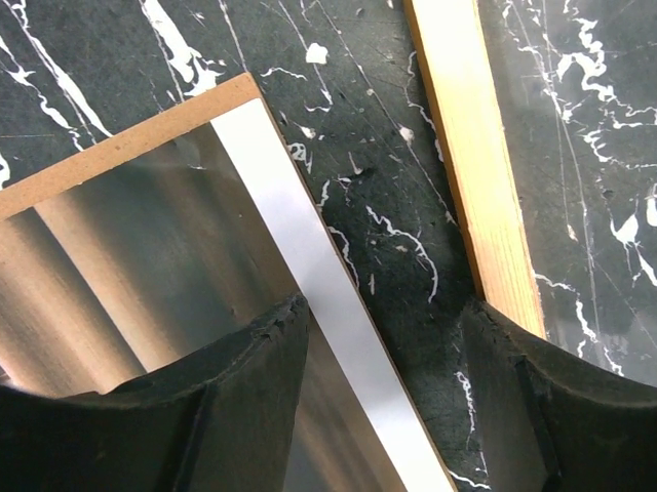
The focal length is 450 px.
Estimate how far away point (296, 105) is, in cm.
13.8
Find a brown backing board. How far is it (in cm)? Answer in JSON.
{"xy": [442, 19], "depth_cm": 12.7}
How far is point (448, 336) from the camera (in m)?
0.161
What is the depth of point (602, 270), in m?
0.155
